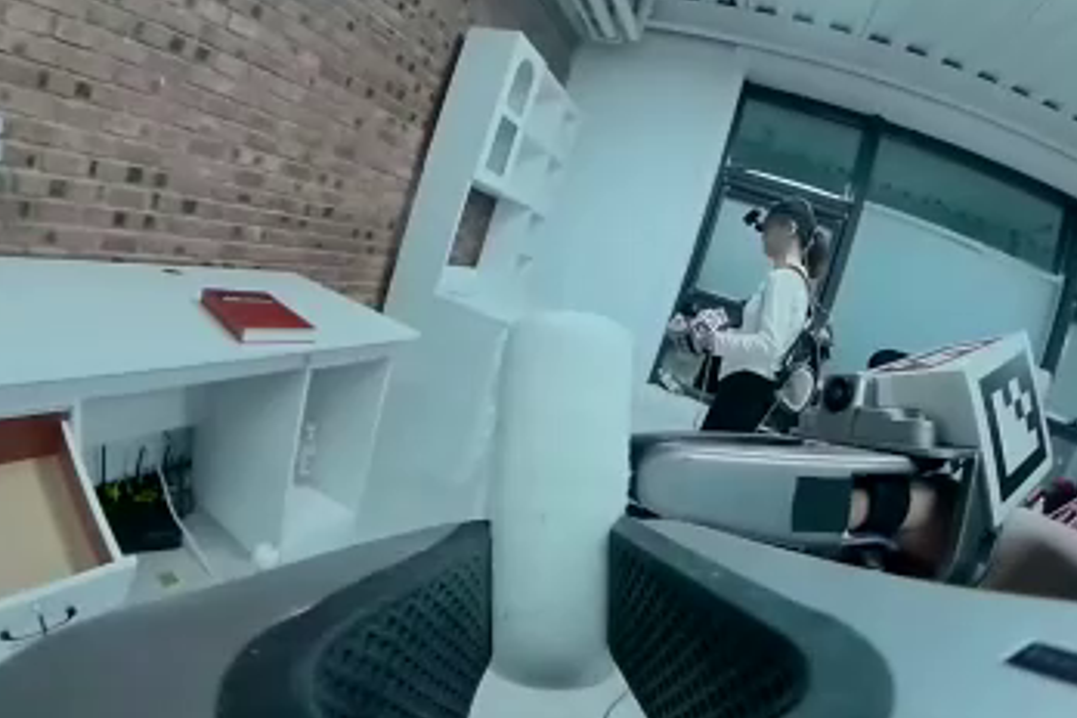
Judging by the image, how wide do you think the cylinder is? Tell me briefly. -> It measures about 1.2 inches.
